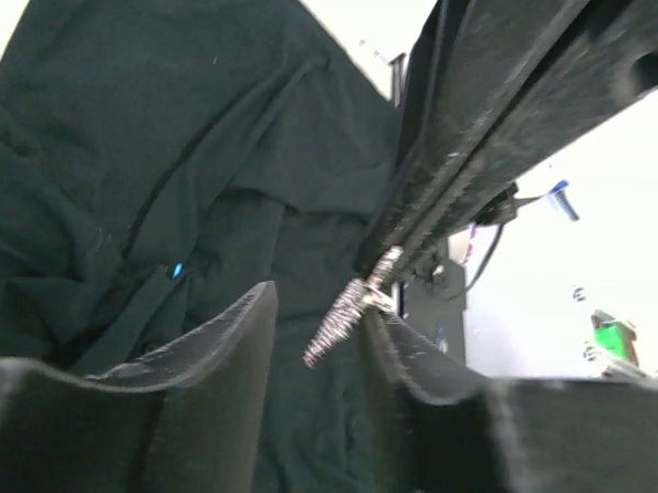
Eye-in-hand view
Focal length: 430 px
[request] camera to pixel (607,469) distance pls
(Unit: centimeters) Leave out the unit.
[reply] 2.9
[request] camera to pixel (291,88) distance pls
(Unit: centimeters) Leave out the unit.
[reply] 46.5
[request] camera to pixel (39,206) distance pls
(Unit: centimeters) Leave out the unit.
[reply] 27.6
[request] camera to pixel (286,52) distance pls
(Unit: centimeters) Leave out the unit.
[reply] 48.5
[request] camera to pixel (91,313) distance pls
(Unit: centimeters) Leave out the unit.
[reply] 26.8
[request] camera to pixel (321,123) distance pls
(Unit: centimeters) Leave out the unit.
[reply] 49.1
